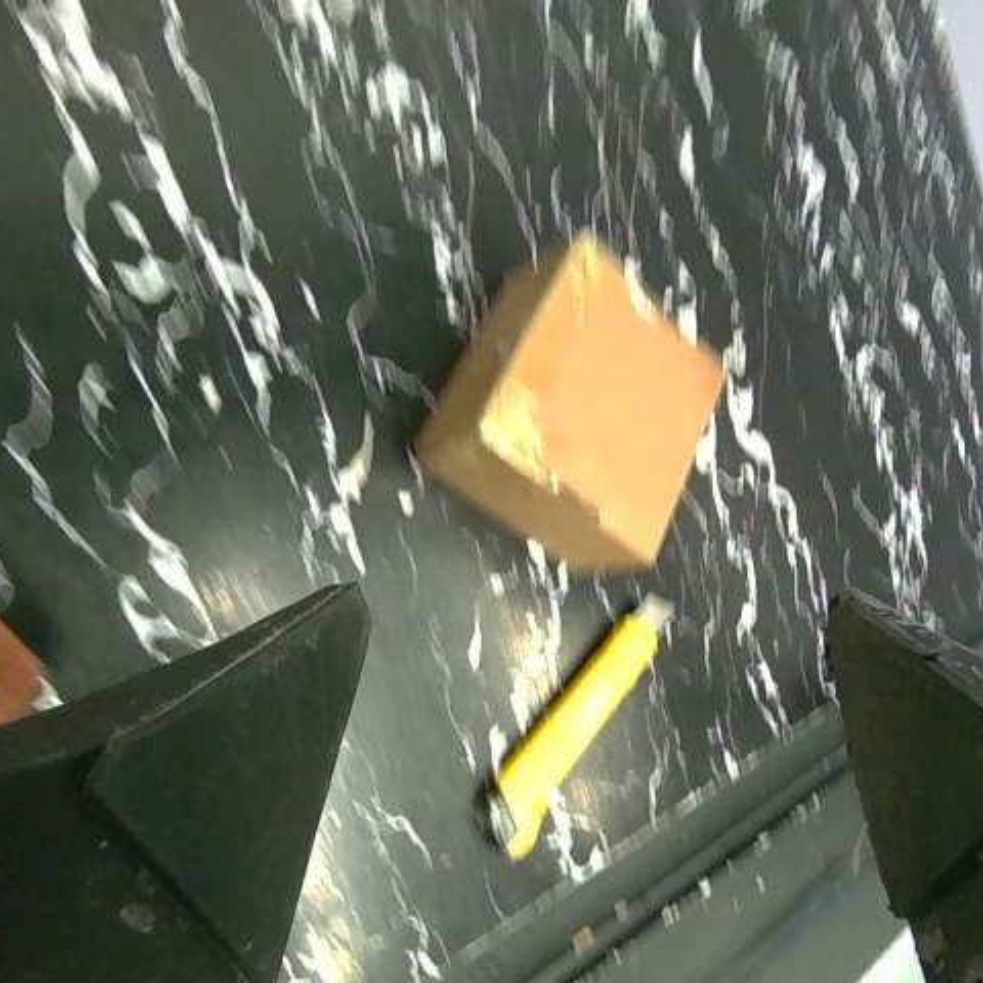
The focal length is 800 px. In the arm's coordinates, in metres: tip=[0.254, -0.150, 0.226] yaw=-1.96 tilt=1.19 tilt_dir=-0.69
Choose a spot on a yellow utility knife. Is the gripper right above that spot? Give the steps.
Yellow utility knife: pixel (519, 797)
Going straight down, the gripper lands at: (281, 641)
Error right in the picture ≈ 0.108 m
Error up in the picture ≈ -0.065 m
Picture right, in the arm's axes = (cos(yaw), sin(yaw)) = (cos(-1.96), sin(-1.96)) = (-0.379, -0.925)
Picture up, in the arm's axes = (-sin(yaw), cos(yaw)) = (0.925, -0.379)
Move = error right · picture right + error up · picture up = 0.108 · (-0.379, -0.925) + (-0.065) · (0.925, -0.379) = (-0.101, -0.075) m
Goal = tip + move = (0.254, -0.150) + (-0.101, -0.075) = (0.153, -0.225) m
Distance to move = √((-0.101)² + (-0.075)²) = 0.126 m
Lined up (within 0.02 m)? 0.126 ≥ 0.02, so no
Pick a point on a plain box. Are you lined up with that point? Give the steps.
Plain box: pixel (572, 414)
Going straight down, the gripper lands at: (281, 641)
Error right in the picture ≈ 0.093 m
Error up in the picture ≈ 0.097 m
Picture right, in the arm's axes = (cos(yaw), sin(yaw)) = (cos(-1.96), sin(-1.96)) = (-0.379, -0.925)
Picture up, in the arm's axes = (-sin(yaw), cos(yaw)) = (0.925, -0.379)
Move = error right · picture right + error up · picture up = 0.093 · (-0.379, -0.925) + 0.097 · (0.925, -0.379) = (0.054, -0.123) m
Goal = tip + move = (0.254, -0.150) + (0.054, -0.123) = (0.308, -0.273) m
Distance to move = √(0.054² + (-0.123)²) = 0.134 m
Lined up (within 0.02 m)? 0.134 ≥ 0.02, so no
